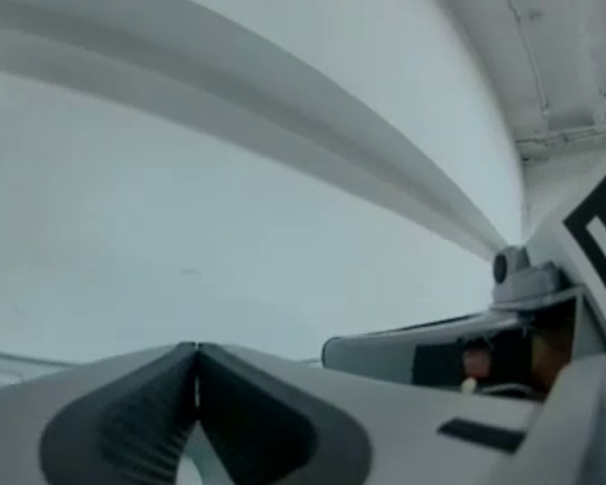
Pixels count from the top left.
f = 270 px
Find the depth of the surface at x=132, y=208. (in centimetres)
41cm
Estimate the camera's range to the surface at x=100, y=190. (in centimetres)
36cm
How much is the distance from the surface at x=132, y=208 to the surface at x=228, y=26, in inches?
15in
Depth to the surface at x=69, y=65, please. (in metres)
0.30m
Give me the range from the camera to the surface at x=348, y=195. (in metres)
0.85m
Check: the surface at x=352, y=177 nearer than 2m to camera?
Yes
